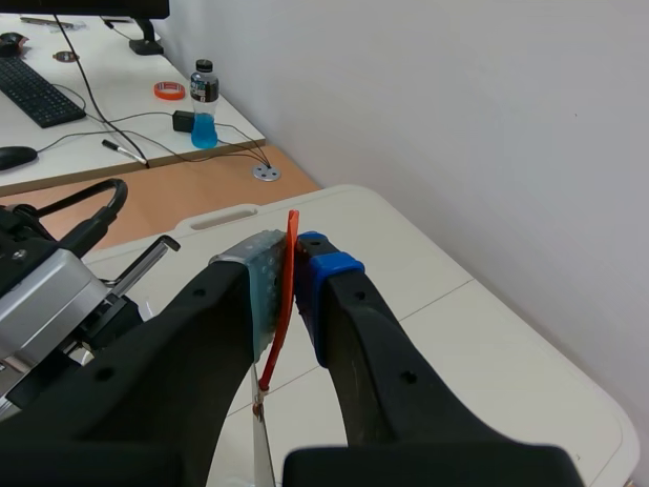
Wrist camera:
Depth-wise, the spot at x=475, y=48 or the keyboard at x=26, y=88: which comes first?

The spot at x=475, y=48

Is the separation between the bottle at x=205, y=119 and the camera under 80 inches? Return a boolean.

True

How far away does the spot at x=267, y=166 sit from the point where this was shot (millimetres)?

1100 millimetres

